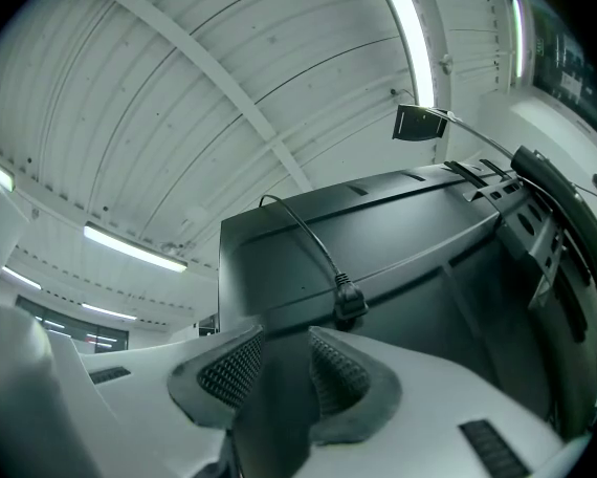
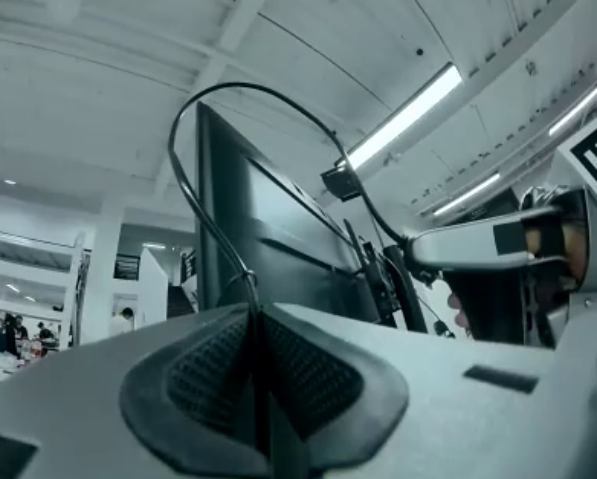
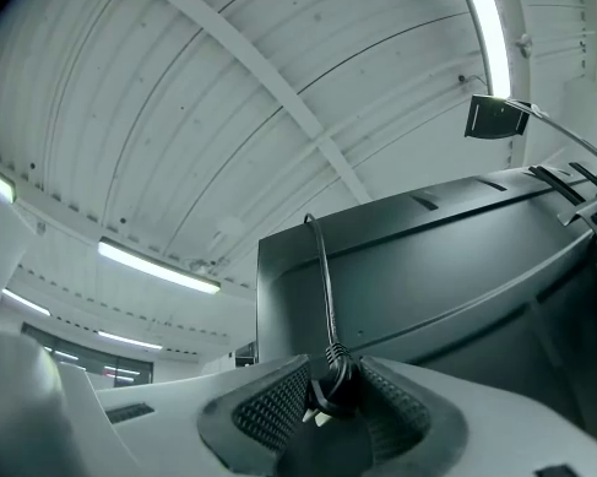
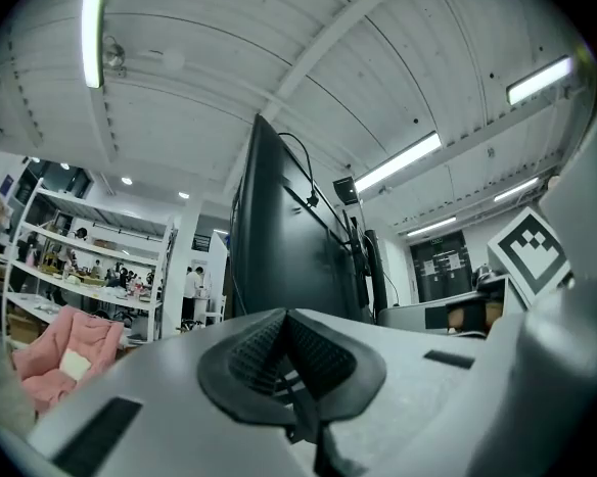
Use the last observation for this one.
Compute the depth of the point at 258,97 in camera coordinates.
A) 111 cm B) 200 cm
A

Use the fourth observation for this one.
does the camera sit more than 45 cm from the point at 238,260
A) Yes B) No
B

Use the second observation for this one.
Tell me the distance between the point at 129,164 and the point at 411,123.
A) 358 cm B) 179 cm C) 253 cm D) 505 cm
C

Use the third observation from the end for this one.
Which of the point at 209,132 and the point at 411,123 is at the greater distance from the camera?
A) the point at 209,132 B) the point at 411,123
B

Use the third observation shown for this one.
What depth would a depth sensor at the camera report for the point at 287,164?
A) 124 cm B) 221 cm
A

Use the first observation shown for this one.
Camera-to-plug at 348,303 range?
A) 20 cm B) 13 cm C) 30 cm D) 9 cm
B

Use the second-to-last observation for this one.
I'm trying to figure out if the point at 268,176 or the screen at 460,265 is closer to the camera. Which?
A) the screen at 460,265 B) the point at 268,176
A

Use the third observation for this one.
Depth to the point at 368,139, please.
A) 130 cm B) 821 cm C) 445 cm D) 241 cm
A

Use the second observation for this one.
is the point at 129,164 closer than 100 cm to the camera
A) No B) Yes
A

